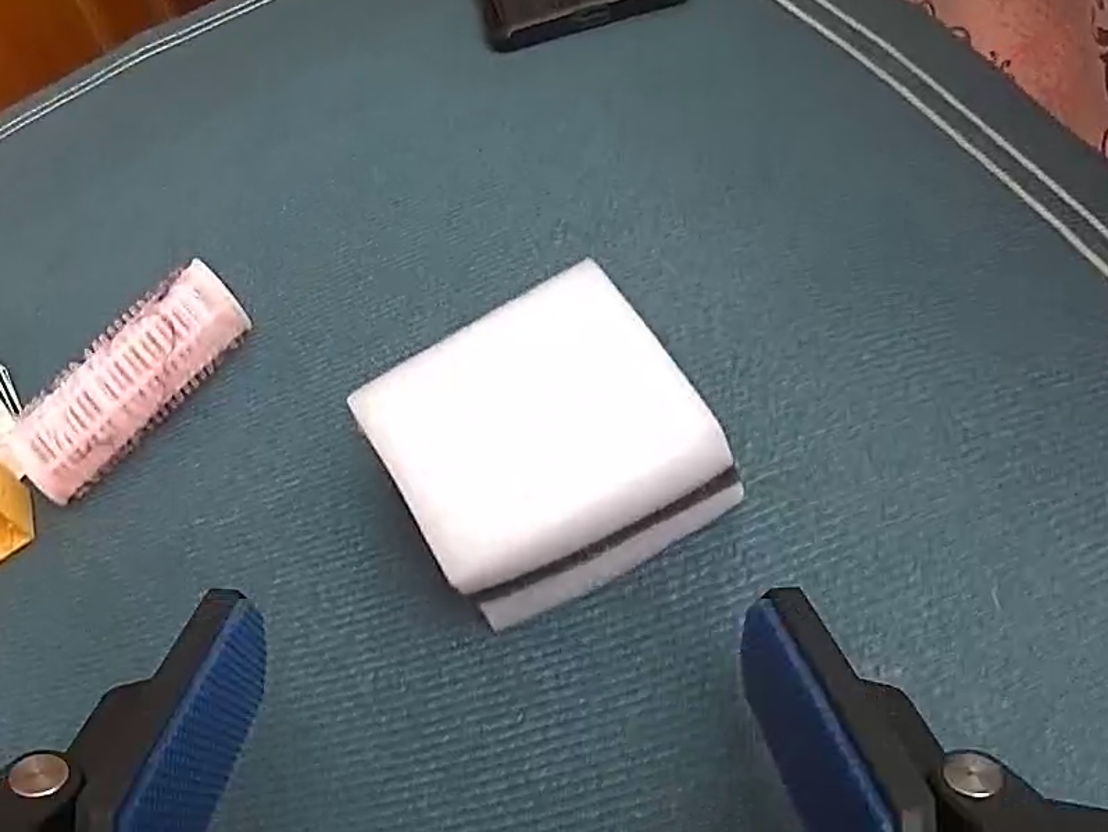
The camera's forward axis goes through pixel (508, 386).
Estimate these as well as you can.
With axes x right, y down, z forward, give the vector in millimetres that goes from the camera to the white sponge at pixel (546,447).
(8, 11, 138)
